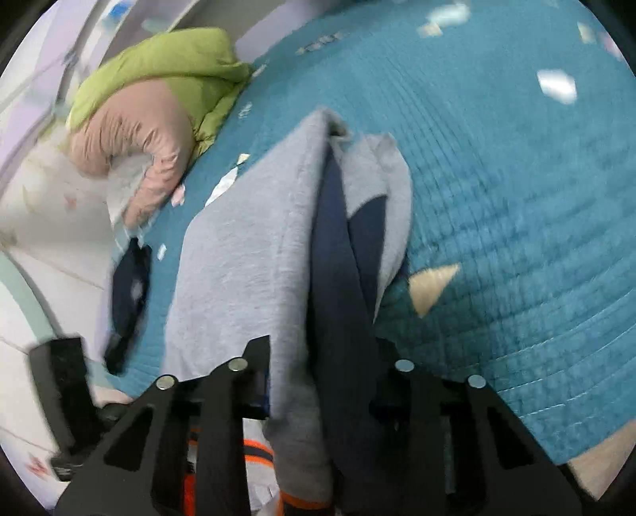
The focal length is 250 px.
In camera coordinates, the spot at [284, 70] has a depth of 44.0 cm.
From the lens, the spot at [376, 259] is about 12.9 cm away.
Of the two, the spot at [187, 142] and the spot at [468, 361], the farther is the spot at [187, 142].
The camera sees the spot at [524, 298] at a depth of 9.1 cm.
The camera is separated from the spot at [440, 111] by 15.9 cm.
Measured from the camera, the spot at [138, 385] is 37.2 cm away.
